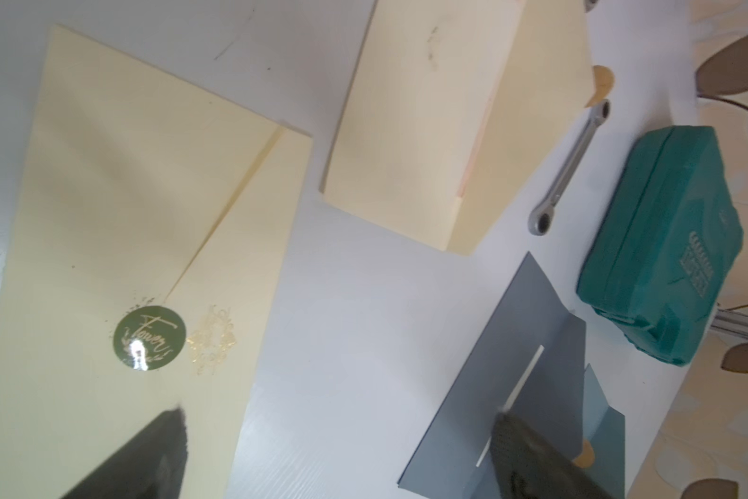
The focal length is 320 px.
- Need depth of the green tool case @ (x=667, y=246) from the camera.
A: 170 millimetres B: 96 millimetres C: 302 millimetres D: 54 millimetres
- C
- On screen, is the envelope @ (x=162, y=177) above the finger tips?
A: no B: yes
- B
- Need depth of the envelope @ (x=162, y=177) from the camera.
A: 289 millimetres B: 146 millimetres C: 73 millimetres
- B
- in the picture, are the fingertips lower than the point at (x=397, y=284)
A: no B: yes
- B
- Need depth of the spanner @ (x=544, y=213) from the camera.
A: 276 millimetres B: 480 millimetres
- A
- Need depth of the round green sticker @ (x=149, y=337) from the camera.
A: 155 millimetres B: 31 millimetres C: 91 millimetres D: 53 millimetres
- A
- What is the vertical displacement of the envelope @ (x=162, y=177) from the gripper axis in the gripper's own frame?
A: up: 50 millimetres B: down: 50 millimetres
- A
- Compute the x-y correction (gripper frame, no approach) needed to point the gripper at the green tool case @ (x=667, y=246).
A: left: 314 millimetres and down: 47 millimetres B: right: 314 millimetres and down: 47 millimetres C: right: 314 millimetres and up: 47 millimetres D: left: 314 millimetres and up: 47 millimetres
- B
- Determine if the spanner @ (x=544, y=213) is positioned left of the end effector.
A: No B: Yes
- A
